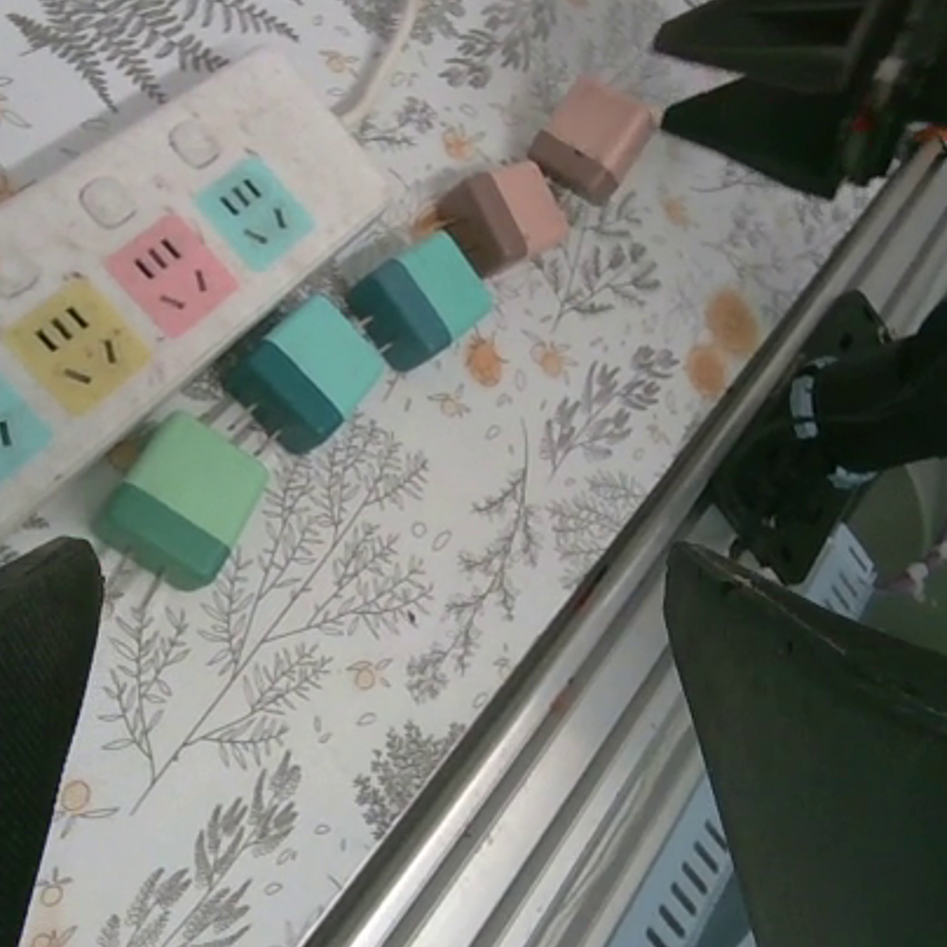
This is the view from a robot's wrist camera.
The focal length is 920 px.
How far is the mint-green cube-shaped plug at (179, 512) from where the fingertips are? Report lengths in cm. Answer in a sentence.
The mint-green cube-shaped plug at (179, 512) is located 15.3cm from the end effector's fingertips.
